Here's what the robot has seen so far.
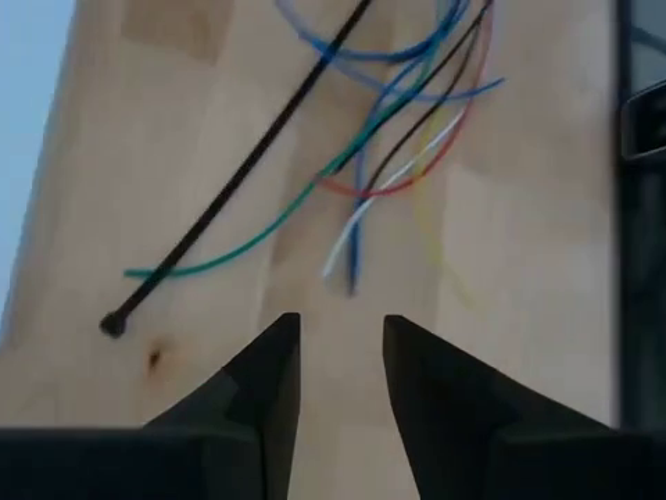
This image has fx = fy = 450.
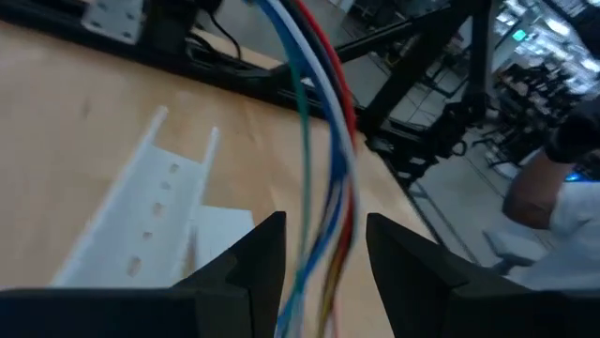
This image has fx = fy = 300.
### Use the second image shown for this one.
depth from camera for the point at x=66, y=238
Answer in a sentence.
From the lens, the point at x=66, y=238 is about 19.0 cm away.

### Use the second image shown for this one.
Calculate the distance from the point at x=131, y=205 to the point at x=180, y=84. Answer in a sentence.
From the point at x=131, y=205 to the point at x=180, y=84 it is 20.4 cm.

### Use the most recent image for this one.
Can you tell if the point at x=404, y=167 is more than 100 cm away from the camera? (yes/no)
No.

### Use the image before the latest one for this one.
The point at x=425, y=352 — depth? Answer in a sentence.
The distance between the camera and the point at x=425, y=352 comes out to 8.4 cm.

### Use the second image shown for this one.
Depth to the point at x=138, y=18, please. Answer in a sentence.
The image puts the point at x=138, y=18 at a depth of 38.3 cm.

